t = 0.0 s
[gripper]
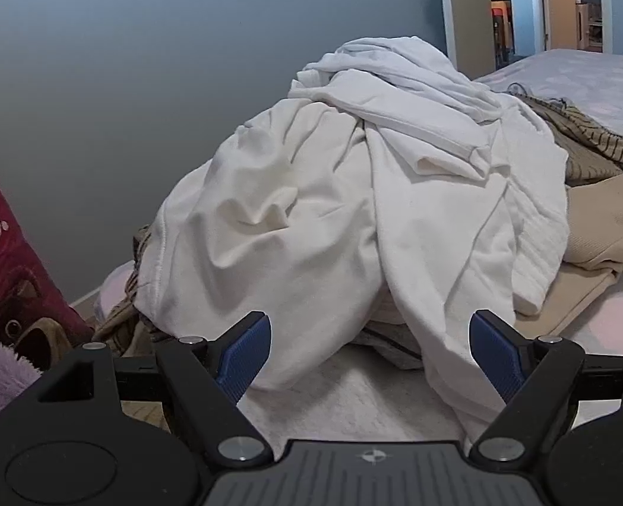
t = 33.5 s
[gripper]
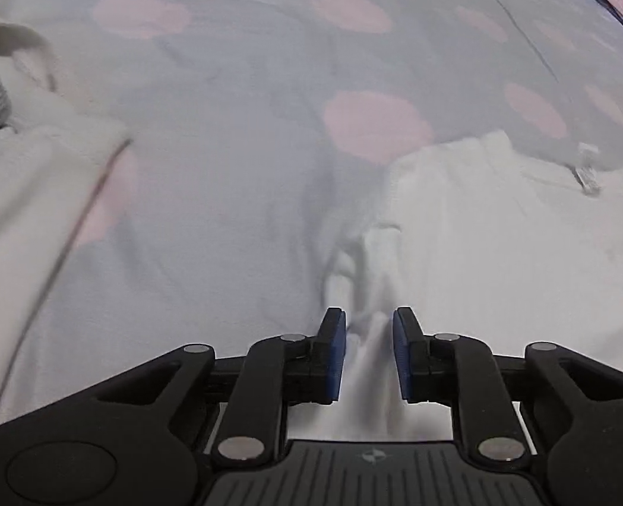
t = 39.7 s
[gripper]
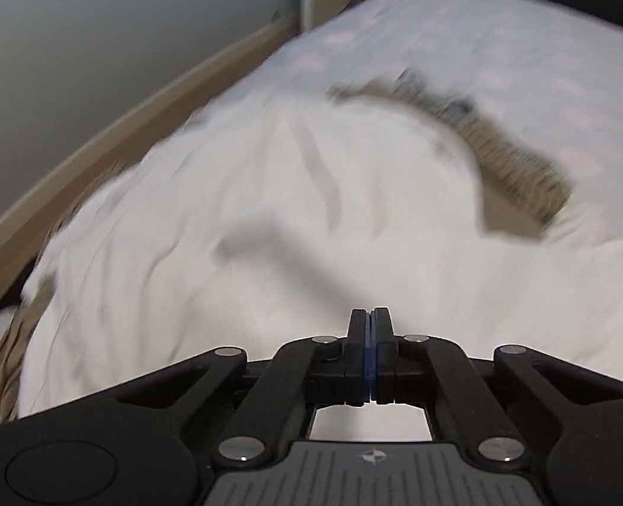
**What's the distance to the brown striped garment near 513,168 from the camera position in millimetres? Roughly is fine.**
439 millimeters

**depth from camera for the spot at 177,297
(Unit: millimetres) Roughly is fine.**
203 millimeters

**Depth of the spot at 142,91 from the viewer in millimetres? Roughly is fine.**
1429 millimeters

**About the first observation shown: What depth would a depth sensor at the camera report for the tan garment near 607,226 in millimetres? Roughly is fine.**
317 millimeters

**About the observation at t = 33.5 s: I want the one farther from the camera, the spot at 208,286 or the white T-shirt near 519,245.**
the white T-shirt near 519,245

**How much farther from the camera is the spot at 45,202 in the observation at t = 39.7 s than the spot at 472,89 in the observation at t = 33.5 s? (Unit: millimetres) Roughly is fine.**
940 millimeters

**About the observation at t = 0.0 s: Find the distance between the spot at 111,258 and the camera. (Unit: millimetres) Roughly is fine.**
1374 millimeters

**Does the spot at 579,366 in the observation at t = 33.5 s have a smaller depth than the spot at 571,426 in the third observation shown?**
nope

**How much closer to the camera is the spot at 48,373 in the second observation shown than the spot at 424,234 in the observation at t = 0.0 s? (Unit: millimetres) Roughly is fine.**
108 millimeters

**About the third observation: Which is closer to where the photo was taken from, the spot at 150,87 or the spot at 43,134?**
the spot at 43,134

